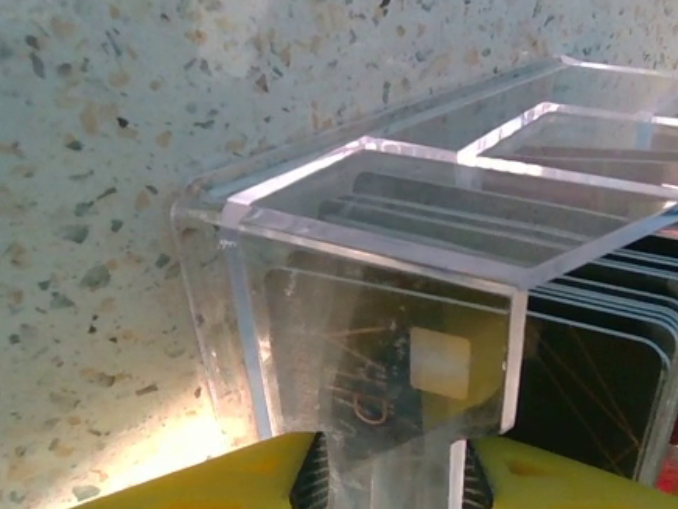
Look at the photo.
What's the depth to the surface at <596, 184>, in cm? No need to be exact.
8
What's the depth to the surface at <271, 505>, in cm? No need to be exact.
7
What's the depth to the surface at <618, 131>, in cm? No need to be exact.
10
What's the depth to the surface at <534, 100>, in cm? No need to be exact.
11
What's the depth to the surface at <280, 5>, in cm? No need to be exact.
8
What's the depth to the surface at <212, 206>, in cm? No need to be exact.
9
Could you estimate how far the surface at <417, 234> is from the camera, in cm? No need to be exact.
8
